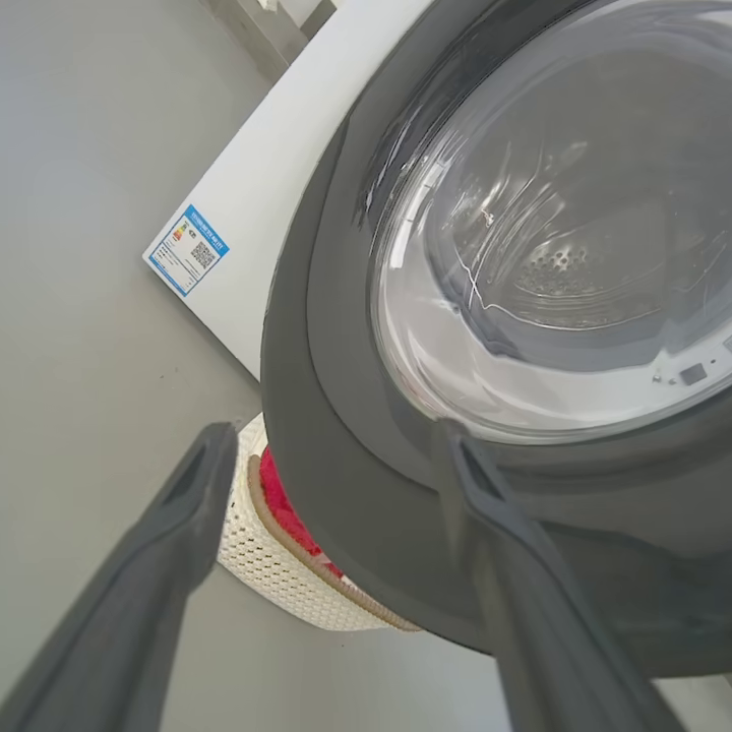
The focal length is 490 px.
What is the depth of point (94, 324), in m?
0.537
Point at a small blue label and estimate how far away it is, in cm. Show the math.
Position in the image: (191, 247)
Edges: (168, 232), (208, 271)
Size in the image = sqrt((208 - 168)^2 + (271 - 232)^2) = 56 px
Physical size ≈ 6.8 cm
Distance from the camera = focal length * physical size / size in the image = 490 * 6.8 / 56 = 59.5 cm
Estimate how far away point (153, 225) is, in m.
0.660
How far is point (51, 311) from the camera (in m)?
0.506
